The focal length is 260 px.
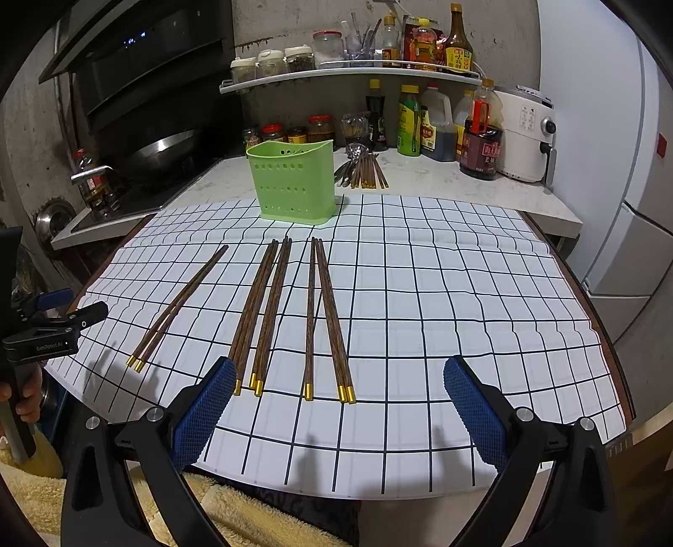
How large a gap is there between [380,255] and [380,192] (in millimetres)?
226

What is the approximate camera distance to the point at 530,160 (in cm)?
54.8

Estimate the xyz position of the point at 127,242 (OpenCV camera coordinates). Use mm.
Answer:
(-521, -112, 474)

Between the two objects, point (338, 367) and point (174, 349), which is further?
point (174, 349)

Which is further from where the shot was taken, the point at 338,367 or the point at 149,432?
the point at 338,367

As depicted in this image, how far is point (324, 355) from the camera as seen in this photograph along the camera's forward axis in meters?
0.259

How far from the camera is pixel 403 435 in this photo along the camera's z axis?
19.5cm

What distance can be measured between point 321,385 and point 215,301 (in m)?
0.185

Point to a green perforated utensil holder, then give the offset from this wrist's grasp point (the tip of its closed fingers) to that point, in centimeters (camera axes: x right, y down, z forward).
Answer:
(292,181), offset (-7.7, -20.9, 26.5)

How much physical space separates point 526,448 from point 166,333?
362mm

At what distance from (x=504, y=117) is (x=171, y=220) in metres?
0.920

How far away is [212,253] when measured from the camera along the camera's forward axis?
1.307ft

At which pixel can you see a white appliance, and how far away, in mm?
(526, 135), 497 mm

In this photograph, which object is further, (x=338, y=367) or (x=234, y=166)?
(x=234, y=166)

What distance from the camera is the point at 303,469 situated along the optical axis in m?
0.177

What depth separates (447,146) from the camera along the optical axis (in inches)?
26.33

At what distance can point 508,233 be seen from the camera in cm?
41.0

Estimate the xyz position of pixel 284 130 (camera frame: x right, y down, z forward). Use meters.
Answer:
(-0.191, -0.553, 0.779)

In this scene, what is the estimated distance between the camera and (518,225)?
0.430 m
